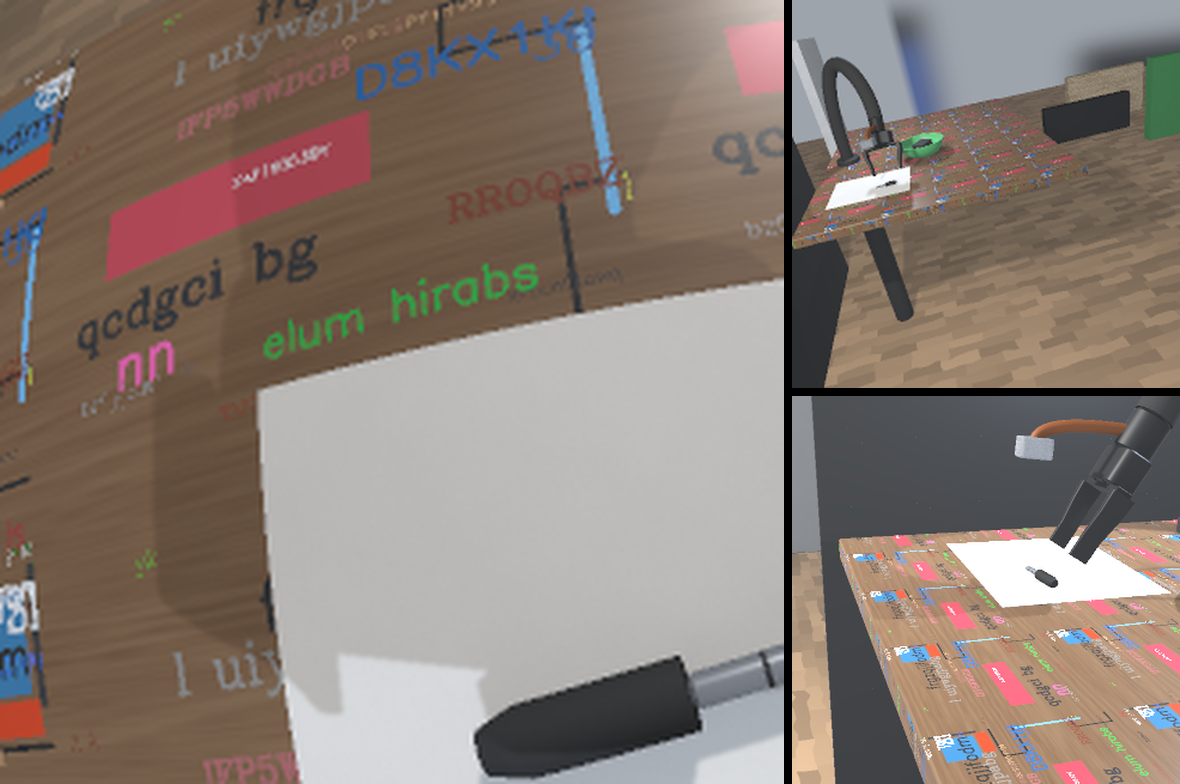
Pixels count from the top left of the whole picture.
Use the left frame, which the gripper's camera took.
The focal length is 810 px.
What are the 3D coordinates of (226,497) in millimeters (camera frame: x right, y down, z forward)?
(-35, 21, 168)

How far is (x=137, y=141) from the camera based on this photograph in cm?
21.1

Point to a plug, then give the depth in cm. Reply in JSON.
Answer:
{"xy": [646, 707], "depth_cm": 11.1}

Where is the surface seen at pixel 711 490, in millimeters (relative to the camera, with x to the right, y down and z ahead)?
(54, 16, 129)

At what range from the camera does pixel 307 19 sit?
200mm

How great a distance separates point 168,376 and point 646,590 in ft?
0.378

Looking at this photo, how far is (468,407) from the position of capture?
150 millimetres

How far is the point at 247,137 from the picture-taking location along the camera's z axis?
194 millimetres

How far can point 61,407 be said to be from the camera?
19.5cm

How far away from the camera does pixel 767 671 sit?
0.108 m

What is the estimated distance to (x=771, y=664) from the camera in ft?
0.356

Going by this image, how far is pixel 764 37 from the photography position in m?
0.150
